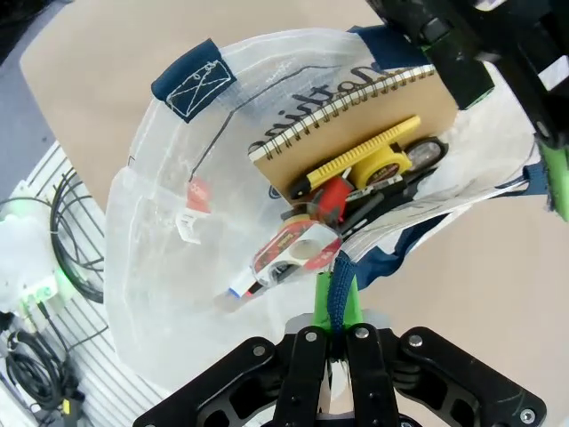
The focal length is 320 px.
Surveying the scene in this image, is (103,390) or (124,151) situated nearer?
(124,151)

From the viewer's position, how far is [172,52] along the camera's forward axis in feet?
1.158

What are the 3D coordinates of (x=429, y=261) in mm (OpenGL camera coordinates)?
(182, -46, -365)

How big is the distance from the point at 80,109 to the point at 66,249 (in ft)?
0.790

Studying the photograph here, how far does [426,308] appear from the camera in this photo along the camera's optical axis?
36.8 centimetres

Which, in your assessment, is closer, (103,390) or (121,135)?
(121,135)

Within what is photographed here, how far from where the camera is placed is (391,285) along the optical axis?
0.366 m

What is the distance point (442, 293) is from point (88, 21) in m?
0.609

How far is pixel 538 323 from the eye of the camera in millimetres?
368

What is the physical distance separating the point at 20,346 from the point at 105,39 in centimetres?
55.7

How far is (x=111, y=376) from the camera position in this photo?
46.6 cm

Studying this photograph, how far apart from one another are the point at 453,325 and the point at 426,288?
71 mm

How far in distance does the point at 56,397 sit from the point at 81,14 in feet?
2.124

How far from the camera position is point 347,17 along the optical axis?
0.352 metres

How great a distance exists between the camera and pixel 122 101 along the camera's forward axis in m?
0.352

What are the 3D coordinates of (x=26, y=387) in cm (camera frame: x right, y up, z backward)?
(-49.8, -32.2, -43.3)

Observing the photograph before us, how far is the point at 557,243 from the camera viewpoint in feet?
1.186

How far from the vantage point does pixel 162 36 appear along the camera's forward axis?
0.353 meters

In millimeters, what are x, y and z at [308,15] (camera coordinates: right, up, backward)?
(35, 262, -353)

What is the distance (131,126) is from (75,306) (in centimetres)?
32.7
